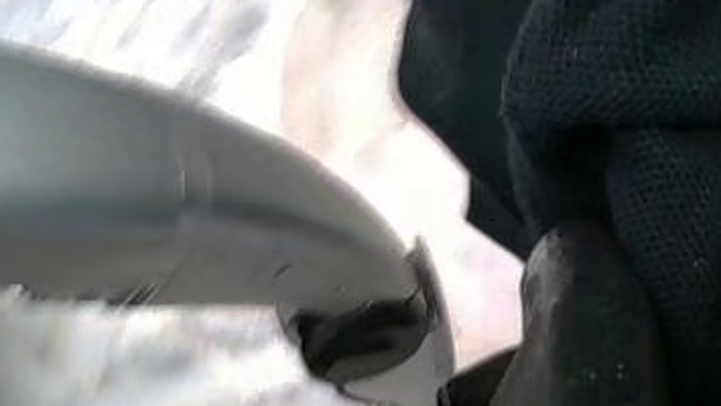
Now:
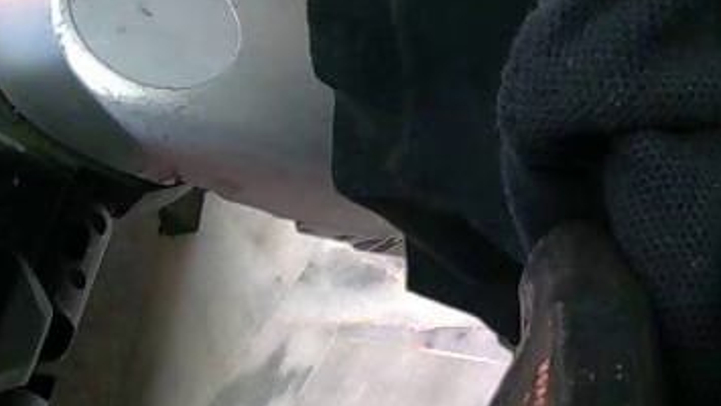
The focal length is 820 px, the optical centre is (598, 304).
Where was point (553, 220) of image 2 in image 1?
on the gripper
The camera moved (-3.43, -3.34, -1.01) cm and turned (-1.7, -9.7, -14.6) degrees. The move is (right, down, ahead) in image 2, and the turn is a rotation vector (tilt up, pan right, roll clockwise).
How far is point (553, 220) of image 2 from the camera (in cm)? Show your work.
Same point in image 1: it moves with the camera, so can't triangulate
Estimated depth: about 8.6 cm
